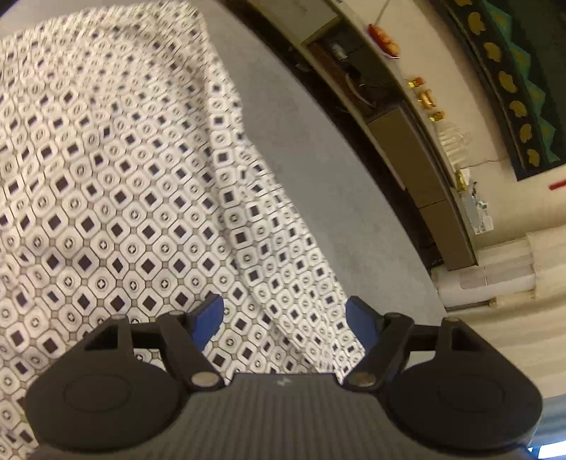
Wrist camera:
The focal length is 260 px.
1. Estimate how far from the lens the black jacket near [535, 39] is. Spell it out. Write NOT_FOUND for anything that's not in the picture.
NOT_FOUND
